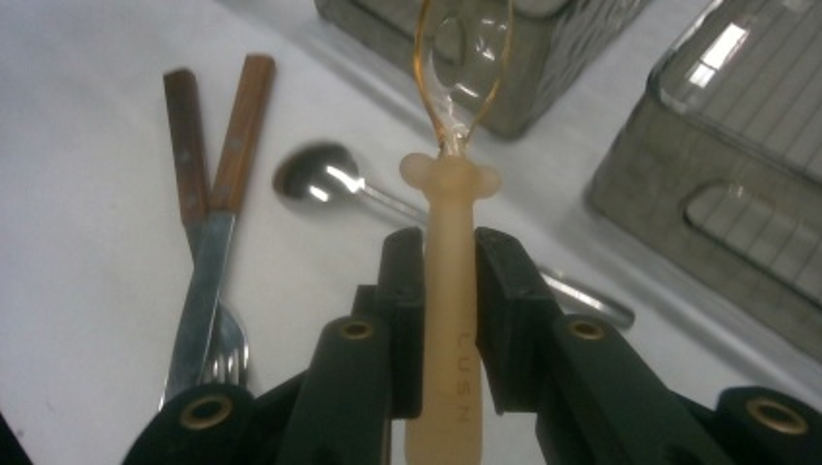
If this photo were placed immediately to the left of another photo, would the wooden handle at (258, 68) be closer to the join than to this photo's outer edge?
no
To get rid of the wooden handle with a single half-width crop, which side should I cut away, right or left?
left
